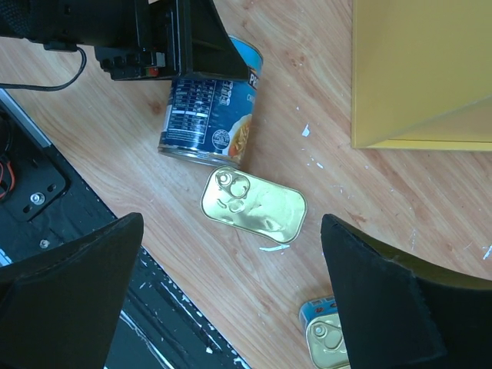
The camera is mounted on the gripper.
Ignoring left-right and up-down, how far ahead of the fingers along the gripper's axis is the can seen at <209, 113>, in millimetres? 130
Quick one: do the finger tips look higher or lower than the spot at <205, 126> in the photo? Lower.
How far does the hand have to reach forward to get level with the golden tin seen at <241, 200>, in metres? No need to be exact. 0.09
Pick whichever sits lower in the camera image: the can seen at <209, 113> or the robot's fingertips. The robot's fingertips.
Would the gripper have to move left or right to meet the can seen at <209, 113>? left
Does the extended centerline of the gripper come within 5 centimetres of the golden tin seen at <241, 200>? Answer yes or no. No.
